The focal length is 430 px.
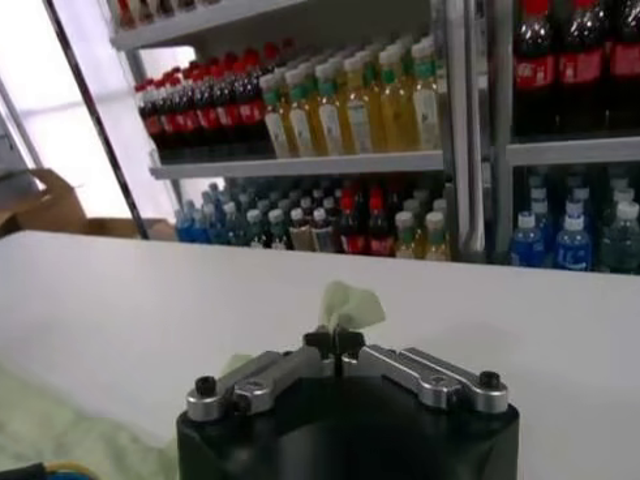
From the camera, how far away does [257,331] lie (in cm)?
33.9

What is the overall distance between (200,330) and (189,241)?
100.5 centimetres

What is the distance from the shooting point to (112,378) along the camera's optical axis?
328 millimetres

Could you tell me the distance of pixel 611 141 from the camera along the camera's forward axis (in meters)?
0.685

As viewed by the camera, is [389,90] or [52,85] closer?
[389,90]

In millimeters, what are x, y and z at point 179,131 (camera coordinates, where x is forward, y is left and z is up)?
(1163, 383, 296)

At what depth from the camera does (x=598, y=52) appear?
66.8cm

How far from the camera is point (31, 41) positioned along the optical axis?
2.171m

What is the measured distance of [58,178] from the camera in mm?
2498

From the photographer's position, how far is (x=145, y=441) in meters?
0.265

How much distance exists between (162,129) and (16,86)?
6.013ft

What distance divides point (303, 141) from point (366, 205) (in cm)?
21.3

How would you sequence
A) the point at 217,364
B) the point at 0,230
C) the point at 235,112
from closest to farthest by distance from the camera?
the point at 217,364 < the point at 235,112 < the point at 0,230

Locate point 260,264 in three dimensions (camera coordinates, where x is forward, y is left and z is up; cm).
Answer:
(43.9, 6.1, -2.5)

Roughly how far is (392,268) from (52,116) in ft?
8.657

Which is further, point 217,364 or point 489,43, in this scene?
point 489,43

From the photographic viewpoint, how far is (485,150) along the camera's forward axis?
0.726 m
